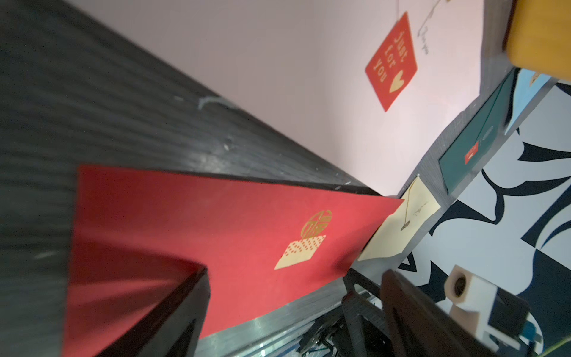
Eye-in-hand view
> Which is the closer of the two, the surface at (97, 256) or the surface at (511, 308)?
the surface at (97, 256)
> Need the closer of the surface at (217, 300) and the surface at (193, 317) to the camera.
the surface at (193, 317)
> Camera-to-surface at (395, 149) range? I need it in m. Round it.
0.14 metres
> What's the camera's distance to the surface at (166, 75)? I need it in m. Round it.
0.05 metres
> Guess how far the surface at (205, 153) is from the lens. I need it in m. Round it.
0.07 metres
